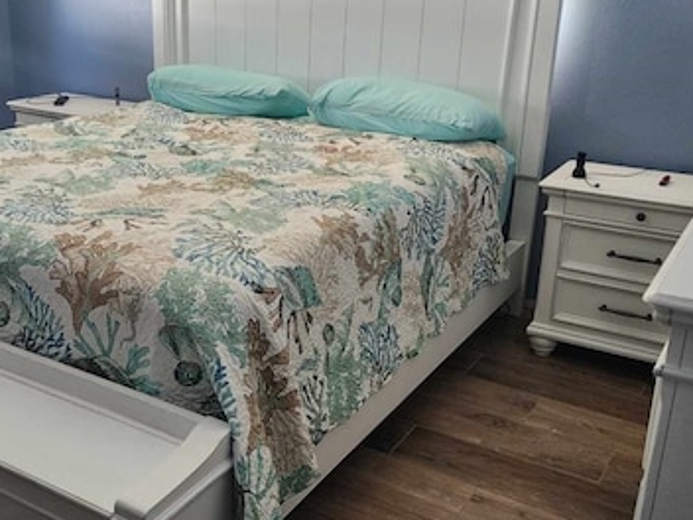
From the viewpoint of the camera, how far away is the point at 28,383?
1.69 m

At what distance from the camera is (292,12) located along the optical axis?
3.37 meters

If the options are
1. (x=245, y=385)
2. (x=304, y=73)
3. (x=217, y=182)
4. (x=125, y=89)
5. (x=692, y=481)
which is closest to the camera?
(x=692, y=481)

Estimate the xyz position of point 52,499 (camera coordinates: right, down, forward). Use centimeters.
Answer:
(-51, 42, 139)

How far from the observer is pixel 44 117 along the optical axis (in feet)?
12.5

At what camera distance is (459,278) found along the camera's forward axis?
8.46ft

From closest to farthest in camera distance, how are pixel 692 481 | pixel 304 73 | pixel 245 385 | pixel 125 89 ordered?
pixel 692 481 < pixel 245 385 < pixel 304 73 < pixel 125 89

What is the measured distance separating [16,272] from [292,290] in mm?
597

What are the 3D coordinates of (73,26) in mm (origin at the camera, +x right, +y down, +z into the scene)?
(-1422, -1219, 4132)

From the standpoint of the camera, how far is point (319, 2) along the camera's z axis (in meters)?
3.31

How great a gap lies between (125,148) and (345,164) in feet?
2.38

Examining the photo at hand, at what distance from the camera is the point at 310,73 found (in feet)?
11.2

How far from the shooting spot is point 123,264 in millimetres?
1606

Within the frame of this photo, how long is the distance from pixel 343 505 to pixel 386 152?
1.14 meters

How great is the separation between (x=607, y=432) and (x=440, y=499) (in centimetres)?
64

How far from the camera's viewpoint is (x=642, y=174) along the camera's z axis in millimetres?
2948

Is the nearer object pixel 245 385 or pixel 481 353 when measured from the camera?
pixel 245 385

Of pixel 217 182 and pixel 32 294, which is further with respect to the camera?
pixel 217 182

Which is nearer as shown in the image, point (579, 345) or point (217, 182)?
point (217, 182)

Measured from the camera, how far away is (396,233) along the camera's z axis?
2.16 metres

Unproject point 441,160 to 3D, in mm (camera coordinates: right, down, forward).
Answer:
(294, -314, 2642)

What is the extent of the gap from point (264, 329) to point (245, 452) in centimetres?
23

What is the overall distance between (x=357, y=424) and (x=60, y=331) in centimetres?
78
